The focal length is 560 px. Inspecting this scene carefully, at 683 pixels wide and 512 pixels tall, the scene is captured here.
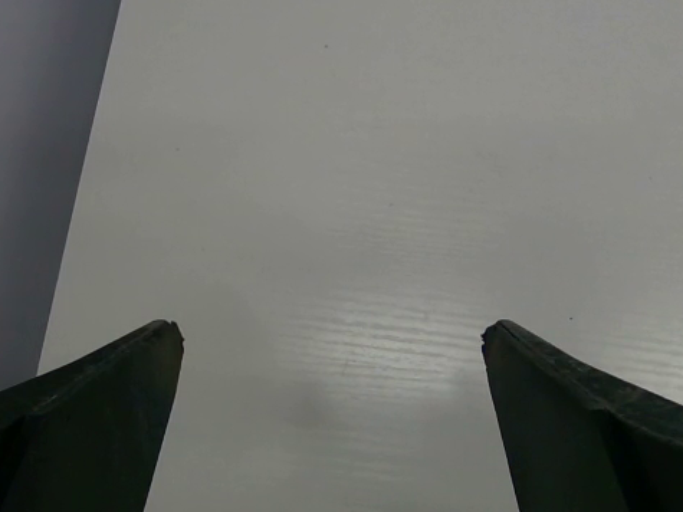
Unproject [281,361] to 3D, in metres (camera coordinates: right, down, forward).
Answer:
(-0.026, 0.046, 0.244)

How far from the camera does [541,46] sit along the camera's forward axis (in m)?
0.263

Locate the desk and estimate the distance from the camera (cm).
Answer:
[393,134], 26.4 cm

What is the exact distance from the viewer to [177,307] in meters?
0.258

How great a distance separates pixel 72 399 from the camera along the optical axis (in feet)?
0.312

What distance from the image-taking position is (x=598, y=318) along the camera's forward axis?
0.228 m

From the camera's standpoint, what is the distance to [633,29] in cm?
25.8

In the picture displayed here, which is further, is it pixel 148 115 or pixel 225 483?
pixel 148 115

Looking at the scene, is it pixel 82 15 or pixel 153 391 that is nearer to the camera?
pixel 153 391

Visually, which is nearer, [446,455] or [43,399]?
[43,399]

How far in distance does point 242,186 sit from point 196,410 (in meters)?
0.104

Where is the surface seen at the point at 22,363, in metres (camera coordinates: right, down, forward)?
(-0.156, 0.053, 0.275)

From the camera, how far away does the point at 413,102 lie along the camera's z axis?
0.874ft

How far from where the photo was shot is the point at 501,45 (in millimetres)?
267

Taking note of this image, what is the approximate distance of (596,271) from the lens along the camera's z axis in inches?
9.18

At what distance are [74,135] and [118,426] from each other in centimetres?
23.2

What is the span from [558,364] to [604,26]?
0.709 feet

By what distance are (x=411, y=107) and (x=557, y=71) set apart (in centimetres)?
6.9
